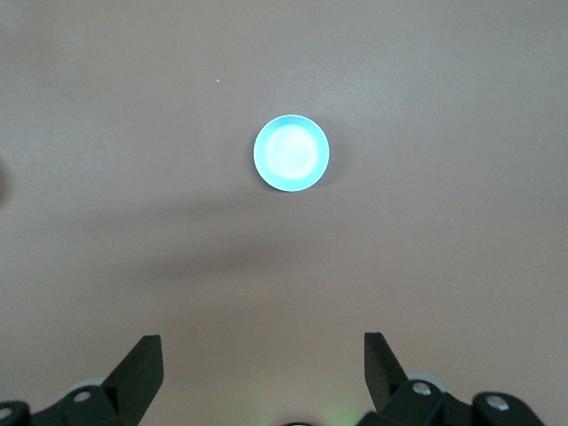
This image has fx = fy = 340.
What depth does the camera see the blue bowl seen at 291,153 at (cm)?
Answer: The depth is 58.3 cm.
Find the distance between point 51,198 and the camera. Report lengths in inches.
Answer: 24.1 in, roughly.
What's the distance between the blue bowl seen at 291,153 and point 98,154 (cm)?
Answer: About 33.8 cm.
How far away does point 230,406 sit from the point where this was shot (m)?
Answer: The camera is 0.686 m from point 230,406.
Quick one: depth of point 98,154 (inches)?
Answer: Looks like 23.5 in.
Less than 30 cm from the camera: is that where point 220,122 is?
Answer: No
